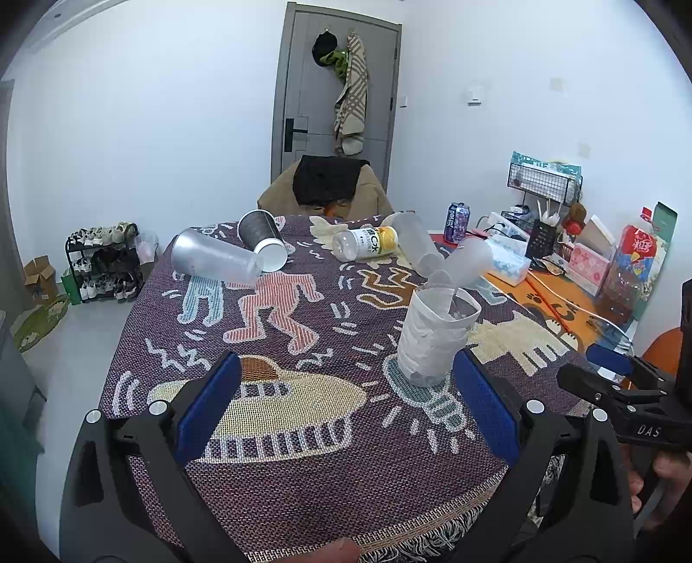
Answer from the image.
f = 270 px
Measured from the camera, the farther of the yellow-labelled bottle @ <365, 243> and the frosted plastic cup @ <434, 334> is the yellow-labelled bottle.
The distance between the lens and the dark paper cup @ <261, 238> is 18.2 inches.
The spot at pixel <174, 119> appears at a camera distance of 49.2 inches.
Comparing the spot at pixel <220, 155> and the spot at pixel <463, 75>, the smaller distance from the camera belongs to the spot at pixel <463, 75>.
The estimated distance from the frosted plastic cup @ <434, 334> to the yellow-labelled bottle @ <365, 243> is 12.6 inches.
